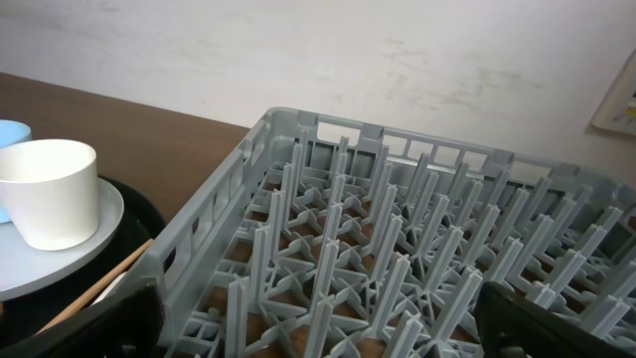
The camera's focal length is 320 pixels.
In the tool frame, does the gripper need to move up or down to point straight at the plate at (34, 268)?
down
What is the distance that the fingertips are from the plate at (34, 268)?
31.1 centimetres
